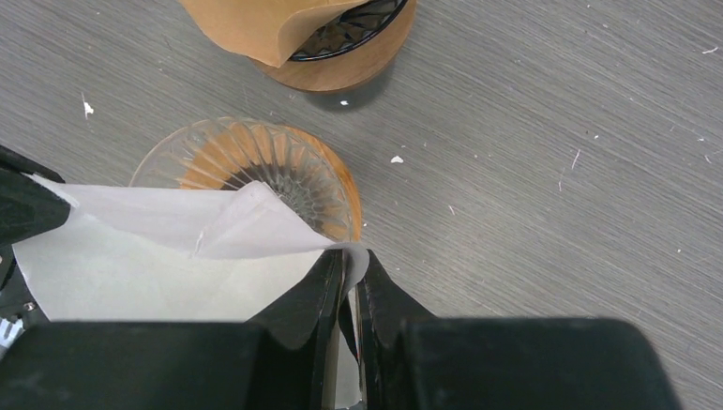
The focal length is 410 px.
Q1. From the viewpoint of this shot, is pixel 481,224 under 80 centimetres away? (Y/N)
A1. Y

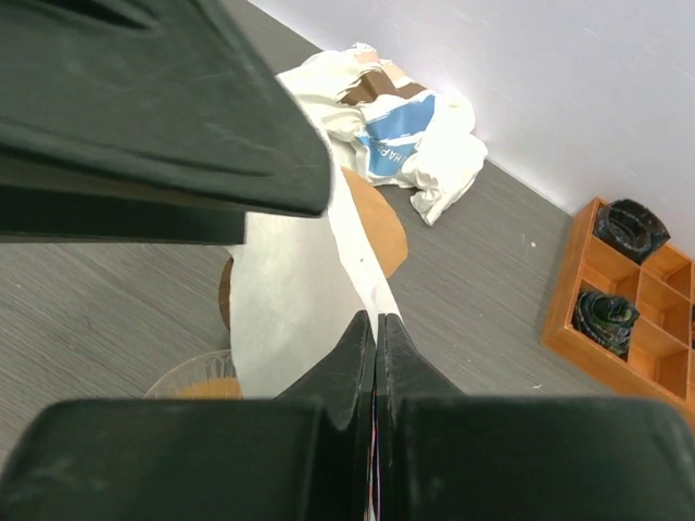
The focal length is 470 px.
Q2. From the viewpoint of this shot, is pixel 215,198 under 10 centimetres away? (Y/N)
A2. Y

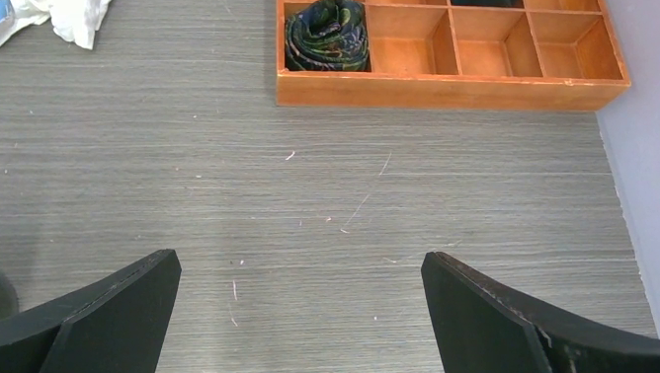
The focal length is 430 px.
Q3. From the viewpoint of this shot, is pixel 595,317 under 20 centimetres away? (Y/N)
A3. N

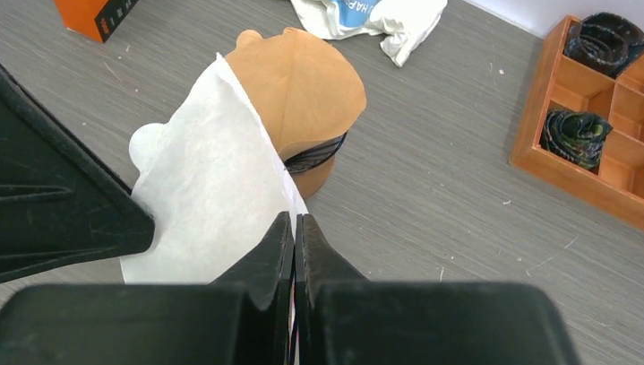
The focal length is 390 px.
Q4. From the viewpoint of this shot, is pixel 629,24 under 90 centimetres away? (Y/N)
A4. Y

